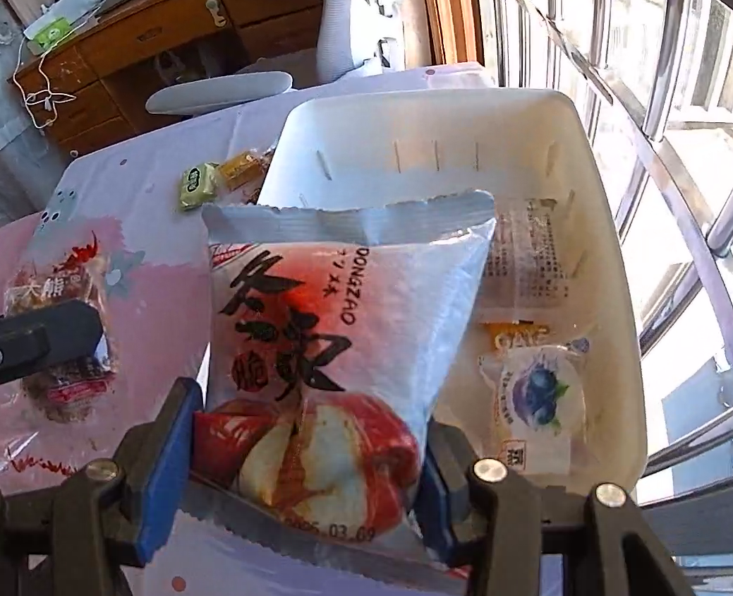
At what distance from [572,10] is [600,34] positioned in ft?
0.290

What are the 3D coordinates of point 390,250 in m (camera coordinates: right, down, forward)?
(0.006, -0.011, 0.103)

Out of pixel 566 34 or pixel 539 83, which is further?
pixel 539 83

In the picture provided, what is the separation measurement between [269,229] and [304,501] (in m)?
0.076

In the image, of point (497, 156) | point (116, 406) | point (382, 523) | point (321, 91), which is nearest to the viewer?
point (382, 523)

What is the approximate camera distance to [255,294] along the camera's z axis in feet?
0.346

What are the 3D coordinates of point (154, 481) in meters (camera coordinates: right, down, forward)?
(-0.040, 0.037, 0.071)

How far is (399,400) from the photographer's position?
0.087 meters

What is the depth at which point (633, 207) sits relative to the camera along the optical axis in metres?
0.366

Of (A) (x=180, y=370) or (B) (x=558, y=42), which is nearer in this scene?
(A) (x=180, y=370)

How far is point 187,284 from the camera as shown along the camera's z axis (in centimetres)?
38.6

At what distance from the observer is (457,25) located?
0.760 m

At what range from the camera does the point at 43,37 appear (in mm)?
890

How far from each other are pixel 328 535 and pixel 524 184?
0.362 meters

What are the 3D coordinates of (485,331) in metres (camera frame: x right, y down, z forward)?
(0.081, 0.023, 0.286)

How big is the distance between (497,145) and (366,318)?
1.072 feet

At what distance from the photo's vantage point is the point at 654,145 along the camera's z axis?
28.8cm

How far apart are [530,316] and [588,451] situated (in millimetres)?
101

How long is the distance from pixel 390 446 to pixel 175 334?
32.8 centimetres

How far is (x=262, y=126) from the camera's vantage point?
0.496 metres

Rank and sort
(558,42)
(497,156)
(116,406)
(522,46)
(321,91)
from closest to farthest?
(116,406), (497,156), (558,42), (321,91), (522,46)

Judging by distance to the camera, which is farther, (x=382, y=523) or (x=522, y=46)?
(x=522, y=46)

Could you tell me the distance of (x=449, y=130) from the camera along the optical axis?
0.358 m
